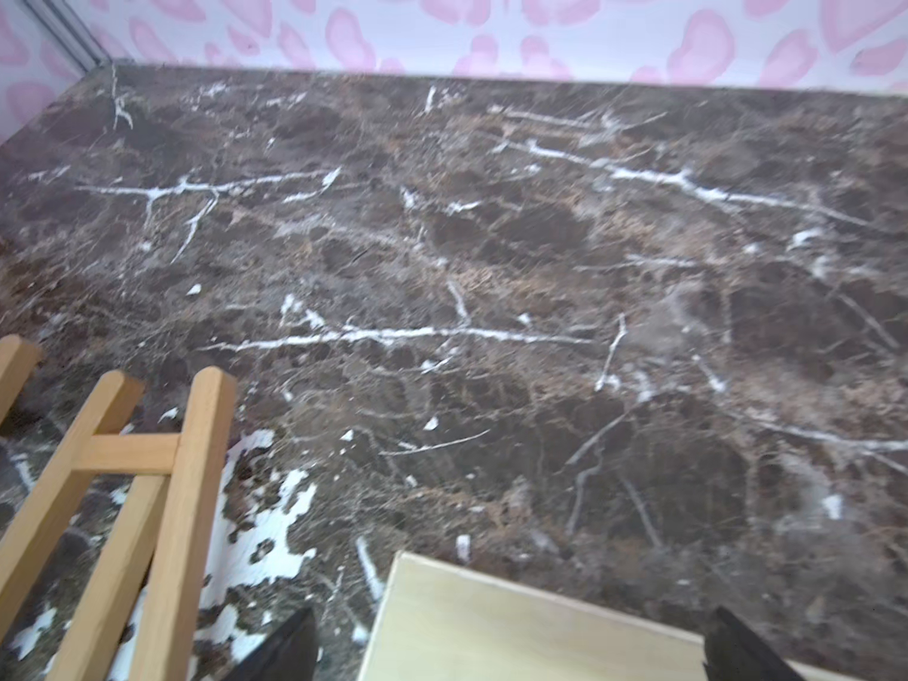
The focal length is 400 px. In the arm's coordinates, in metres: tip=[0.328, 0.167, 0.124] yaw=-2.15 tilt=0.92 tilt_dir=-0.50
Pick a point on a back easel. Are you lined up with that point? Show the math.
Back easel: at (94, 454)
Going straight down, the gripper lands at: (543, 581)
Gap right in the image: about -0.250 m
Gap up in the image: about 0.057 m
Image right, in the arm's axes = (cos(yaw), sin(yaw)) = (cos(-2.15), sin(-2.15)) = (-0.547, -0.837)
Image up, in the arm's axes = (-sin(yaw), cos(yaw)) = (0.837, -0.547)
Move = gap right * image right + gap up * image up = -0.250 * (-0.547, -0.837) + 0.057 * (0.837, -0.547) = (0.184, 0.178) m
Goal = tip + move = (0.328, 0.167) + (0.184, 0.178) = (0.512, 0.345) m
Distance to move = sqrt(0.184^2 + 0.178^2) = 0.256 m
Lined up (within 0.02 m)? 0.256 >= 0.02, so no
